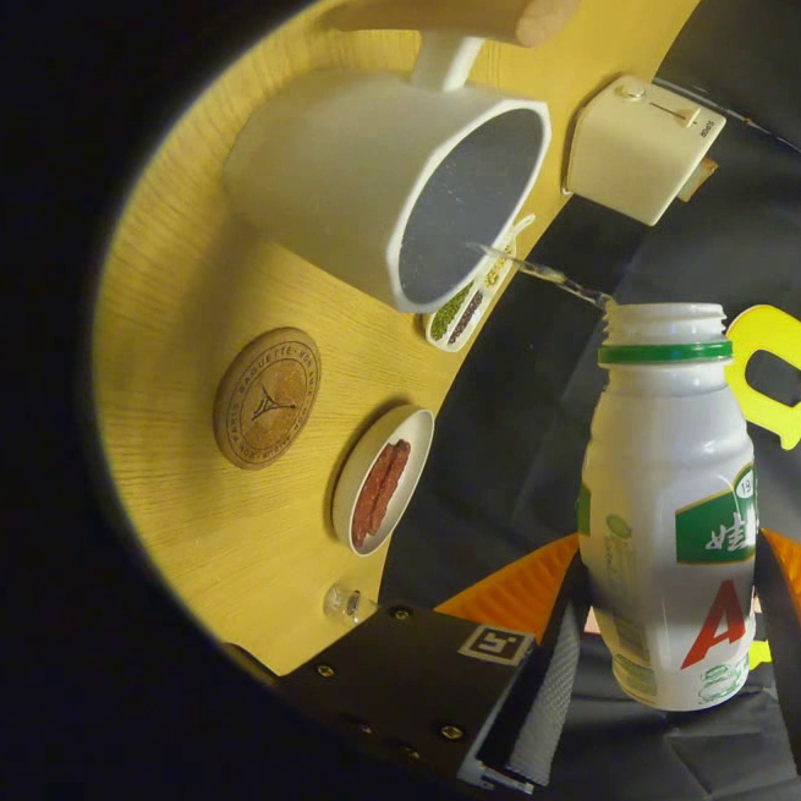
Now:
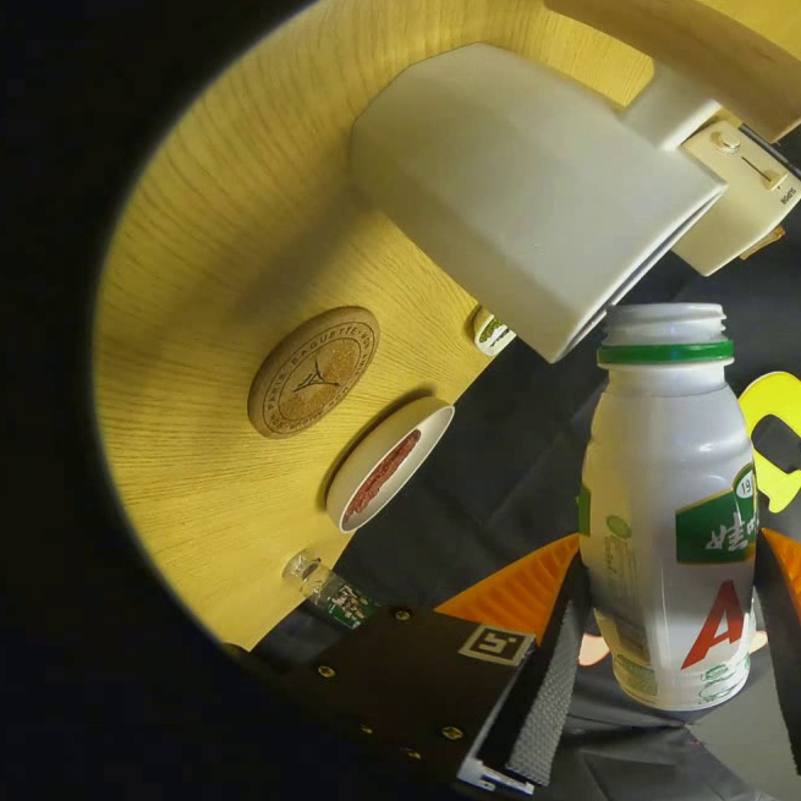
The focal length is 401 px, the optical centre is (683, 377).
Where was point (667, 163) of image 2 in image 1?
[448, 101]
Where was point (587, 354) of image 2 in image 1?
[559, 329]
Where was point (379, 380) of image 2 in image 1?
[340, 397]
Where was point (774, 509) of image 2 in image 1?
[786, 446]
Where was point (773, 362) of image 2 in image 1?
[751, 297]
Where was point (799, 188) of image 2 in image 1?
[717, 121]
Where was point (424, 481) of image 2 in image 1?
[439, 491]
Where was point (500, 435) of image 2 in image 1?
[498, 429]
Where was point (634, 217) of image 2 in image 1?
[413, 153]
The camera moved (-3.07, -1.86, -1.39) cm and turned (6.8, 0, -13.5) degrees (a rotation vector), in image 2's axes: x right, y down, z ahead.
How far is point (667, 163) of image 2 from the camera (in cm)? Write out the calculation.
In image 1: (448, 101)
Lens distortion: too large to triangulate
Estimated depth ≈ 7.5 cm
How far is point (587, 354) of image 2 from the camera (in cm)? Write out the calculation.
In image 1: (559, 329)
Lens distortion: too large to triangulate
Estimated depth ≈ 77.4 cm
